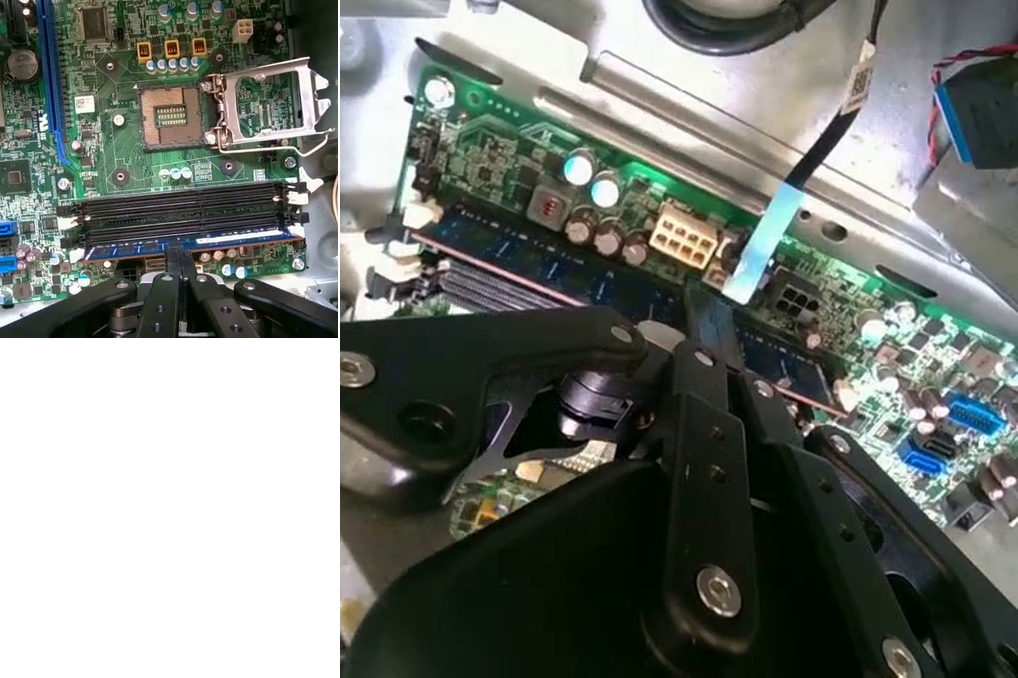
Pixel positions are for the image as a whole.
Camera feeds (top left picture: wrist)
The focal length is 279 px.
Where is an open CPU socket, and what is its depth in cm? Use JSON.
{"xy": [170, 117], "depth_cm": 18.9}
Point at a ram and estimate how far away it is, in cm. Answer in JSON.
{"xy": [143, 249], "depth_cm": 17.2}
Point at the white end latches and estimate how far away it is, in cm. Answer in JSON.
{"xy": [296, 229], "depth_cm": 17.9}
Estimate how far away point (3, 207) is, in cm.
18.8
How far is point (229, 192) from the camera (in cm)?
18.7
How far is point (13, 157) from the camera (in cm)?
18.7
